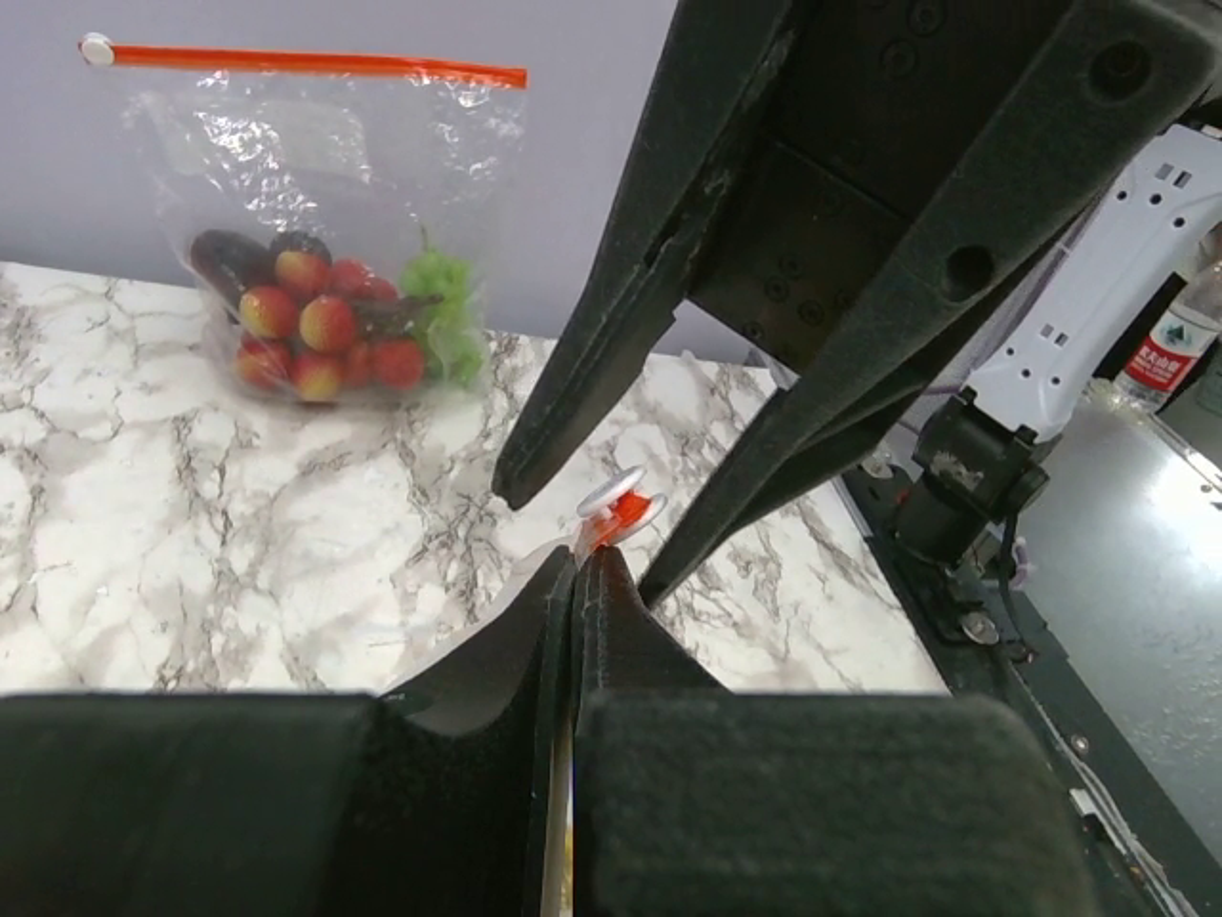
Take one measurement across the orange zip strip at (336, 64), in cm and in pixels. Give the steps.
Actual size ≈ 25.0 cm
Edge pixels: (113, 52), (526, 76)
Size in pixels = √((526 − 113)² + (76 − 52)²) = 414 px
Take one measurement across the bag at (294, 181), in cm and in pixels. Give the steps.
Actual size ≈ 22.3 cm
Edge pixels: (279, 394), (304, 53)
Size in pixels = √((304 − 279)² + (394 − 53)²) = 342 px
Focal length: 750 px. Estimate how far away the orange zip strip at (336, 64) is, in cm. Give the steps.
Depth = focal length × actual size ÷ size in pixels = 750 × 25.0 ÷ 414 = 45.3 cm
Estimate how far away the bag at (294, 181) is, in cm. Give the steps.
Depth = focal length × actual size ÷ size in pixels = 750 × 22.3 ÷ 342 = 48.9 cm
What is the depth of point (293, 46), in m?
0.565
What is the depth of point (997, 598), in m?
0.592
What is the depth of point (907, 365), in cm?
15.5
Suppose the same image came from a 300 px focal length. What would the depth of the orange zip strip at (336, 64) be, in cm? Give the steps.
Depth = focal length × actual size ÷ size in pixels = 300 × 25.0 ÷ 414 = 18.1 cm
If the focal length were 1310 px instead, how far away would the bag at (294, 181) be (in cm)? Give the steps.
Depth = focal length × actual size ÷ size in pixels = 1310 × 22.3 ÷ 342 = 85.4 cm
